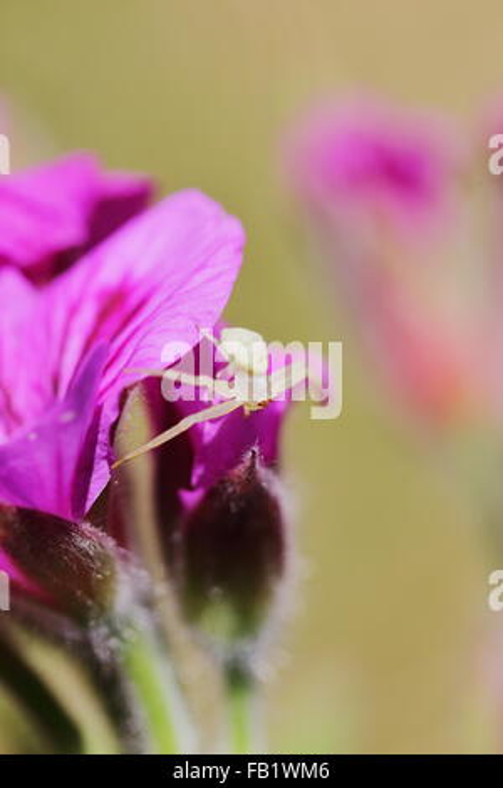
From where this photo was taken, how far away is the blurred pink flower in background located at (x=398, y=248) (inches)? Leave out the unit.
5.9
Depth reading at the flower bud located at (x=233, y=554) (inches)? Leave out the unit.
4.2
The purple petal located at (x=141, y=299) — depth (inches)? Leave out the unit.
4.2
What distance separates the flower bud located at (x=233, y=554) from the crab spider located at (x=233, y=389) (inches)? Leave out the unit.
0.5
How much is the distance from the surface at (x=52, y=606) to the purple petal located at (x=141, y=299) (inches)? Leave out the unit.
0.7
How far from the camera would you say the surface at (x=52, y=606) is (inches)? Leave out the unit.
4.1
